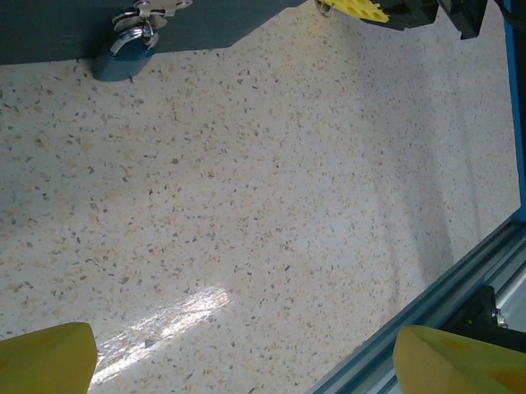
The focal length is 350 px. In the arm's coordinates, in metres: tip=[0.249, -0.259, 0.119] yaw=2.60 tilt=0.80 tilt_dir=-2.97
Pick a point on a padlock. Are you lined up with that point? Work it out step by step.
Padlock: pixel (132, 49)
Going straight down, the gripper lands at: (117, 283)
Error right in the image ~ -0.004 m
Error up in the image ~ 0.108 m
Image right, in the arm's axes = (cos(yaw), sin(yaw)) = (cos(2.60), sin(2.60)) = (-0.857, 0.516)
Image up, in the arm's axes = (-sin(yaw), cos(yaw)) = (-0.516, -0.857)
Move = error right * image right + error up * image up = -0.004 * (-0.857, 0.516) + 0.108 * (-0.516, -0.857) = (-0.052, -0.095) m
Target = tip + move = (0.249, -0.259) + (-0.052, -0.095) = (0.197, -0.354) m
Length of the move = sqrt((-0.052)**2 + (-0.095)**2) = 0.108 m
Lined up (within 0.02 m)? 0.108 >= 0.02, so no
